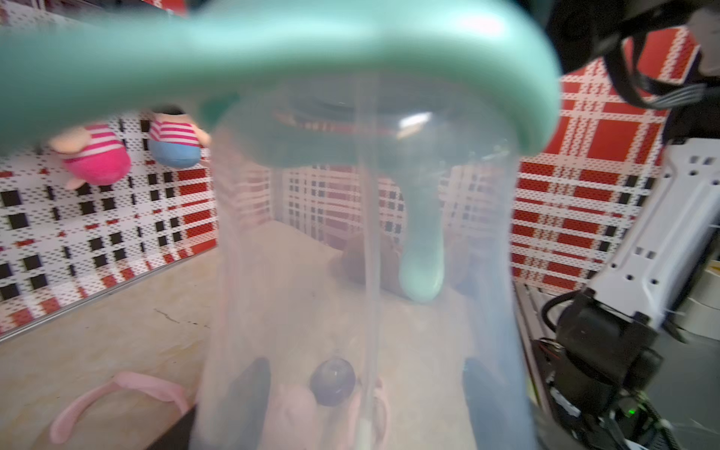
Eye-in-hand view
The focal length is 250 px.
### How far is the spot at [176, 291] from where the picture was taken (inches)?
19.2 inches.

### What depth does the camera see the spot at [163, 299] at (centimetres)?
46.2 centimetres.

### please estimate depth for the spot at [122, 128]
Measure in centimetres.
47.7 centimetres.

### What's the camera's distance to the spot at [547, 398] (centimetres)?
34.0 centimetres.

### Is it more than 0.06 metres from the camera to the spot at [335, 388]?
Yes.

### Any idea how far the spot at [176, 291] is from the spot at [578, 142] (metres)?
0.851 metres.

